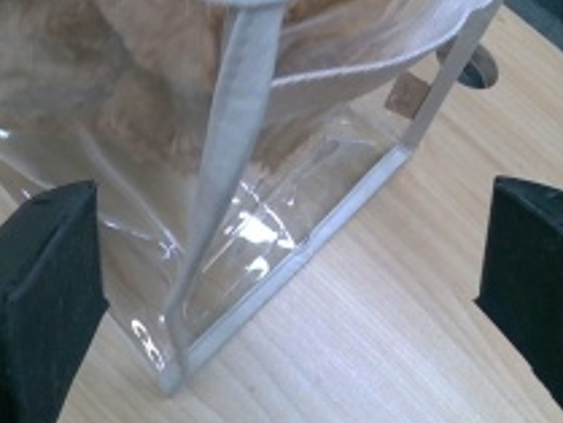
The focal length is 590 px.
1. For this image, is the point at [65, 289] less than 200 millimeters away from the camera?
yes
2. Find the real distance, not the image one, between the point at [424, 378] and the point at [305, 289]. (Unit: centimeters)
7.2
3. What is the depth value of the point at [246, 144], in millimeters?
121
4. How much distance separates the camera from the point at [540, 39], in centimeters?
45.6
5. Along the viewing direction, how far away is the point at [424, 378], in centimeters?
29.7
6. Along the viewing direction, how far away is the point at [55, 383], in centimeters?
7.6
